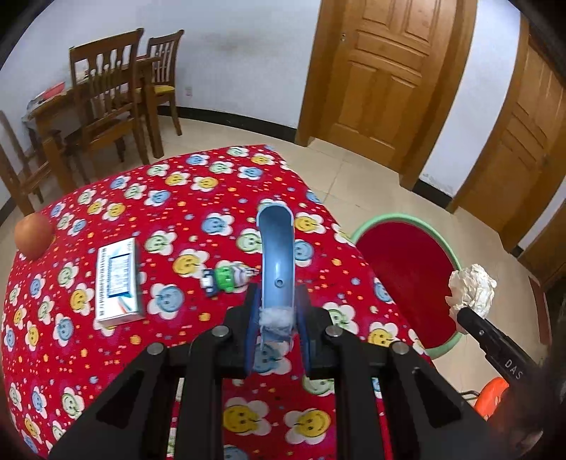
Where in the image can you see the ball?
(472, 287)

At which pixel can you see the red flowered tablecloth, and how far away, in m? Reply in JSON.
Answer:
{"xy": [177, 219], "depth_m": 0.249}

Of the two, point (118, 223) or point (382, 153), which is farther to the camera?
point (382, 153)

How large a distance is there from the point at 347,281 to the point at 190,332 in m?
0.163

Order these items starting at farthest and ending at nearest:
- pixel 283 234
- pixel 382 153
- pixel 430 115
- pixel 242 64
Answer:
pixel 382 153, pixel 242 64, pixel 430 115, pixel 283 234

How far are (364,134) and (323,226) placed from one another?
5.269 feet

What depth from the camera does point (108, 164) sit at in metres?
1.225

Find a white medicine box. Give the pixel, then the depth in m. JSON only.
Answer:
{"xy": [119, 283], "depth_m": 0.162}

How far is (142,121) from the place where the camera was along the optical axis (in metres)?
1.085

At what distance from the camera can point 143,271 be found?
0.196 metres

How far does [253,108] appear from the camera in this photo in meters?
1.537

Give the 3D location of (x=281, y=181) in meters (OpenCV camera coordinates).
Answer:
(0.001, -0.080, 0.323)

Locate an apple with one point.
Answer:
[34,235]

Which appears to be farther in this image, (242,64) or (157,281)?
(242,64)

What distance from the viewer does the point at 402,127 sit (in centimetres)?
132.8

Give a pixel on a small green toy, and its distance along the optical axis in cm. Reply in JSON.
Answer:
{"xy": [226, 278], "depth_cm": 19.2}

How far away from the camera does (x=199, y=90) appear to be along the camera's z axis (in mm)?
1560

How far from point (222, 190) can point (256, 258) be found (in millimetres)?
123

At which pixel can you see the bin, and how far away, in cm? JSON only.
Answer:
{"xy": [442, 244], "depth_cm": 31.8}

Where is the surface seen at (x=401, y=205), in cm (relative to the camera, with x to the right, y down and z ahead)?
(81.0, -19.6, 129.2)

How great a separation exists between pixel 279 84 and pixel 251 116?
389 mm

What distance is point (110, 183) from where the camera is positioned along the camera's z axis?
0.283 metres

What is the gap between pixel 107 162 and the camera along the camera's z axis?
1.236 m
